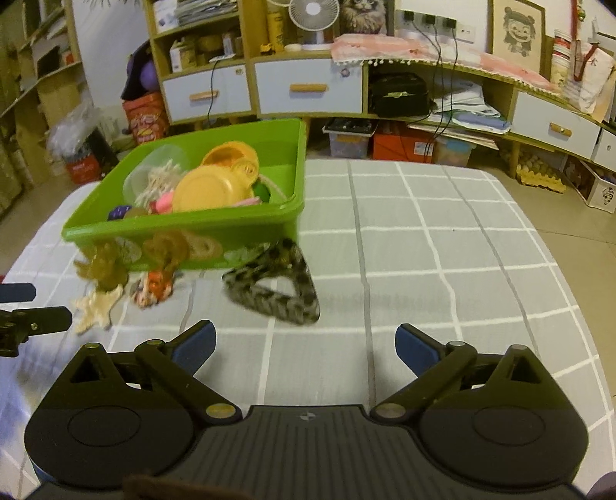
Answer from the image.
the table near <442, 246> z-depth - 25 cm
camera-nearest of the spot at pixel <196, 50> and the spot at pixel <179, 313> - the spot at pixel <179, 313>
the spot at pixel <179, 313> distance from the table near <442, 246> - 24 cm
